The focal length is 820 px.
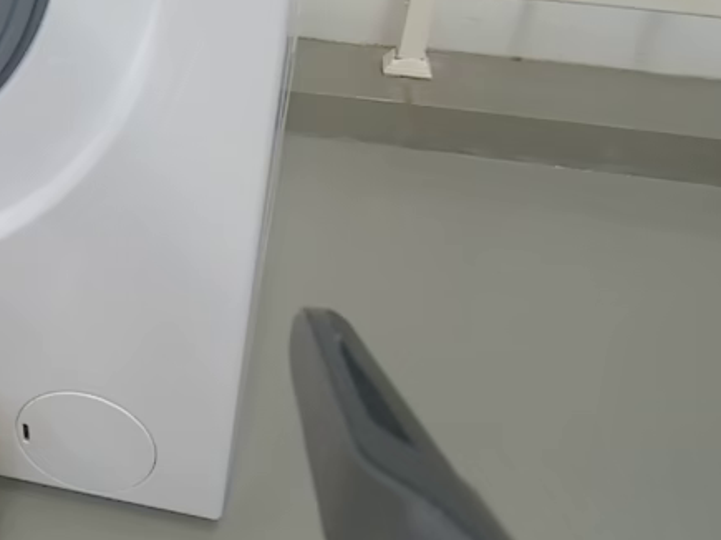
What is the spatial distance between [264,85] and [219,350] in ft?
0.594

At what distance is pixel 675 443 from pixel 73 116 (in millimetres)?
629

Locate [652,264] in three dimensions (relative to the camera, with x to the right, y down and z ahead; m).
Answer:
(0.324, -0.011, 1.102)

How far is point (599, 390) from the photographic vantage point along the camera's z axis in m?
0.888

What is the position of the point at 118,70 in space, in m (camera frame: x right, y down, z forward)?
(-0.127, -0.108, 0.426)

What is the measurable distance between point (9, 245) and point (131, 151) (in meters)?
0.110

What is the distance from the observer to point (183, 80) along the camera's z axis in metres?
0.417

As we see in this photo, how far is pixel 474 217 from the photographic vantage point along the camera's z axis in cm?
112.8

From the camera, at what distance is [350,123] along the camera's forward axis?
1224 millimetres

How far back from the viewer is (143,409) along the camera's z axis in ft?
1.814

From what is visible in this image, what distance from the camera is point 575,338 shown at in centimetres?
95.1

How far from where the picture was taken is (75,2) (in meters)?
0.406

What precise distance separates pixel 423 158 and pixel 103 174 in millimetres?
841

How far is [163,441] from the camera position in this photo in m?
0.569

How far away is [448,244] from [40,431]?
1.990ft

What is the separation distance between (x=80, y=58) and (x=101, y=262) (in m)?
0.128

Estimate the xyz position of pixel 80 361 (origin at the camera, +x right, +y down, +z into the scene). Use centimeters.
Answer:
(-18.2, 6.4, 52.9)

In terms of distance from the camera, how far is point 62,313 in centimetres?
50.7
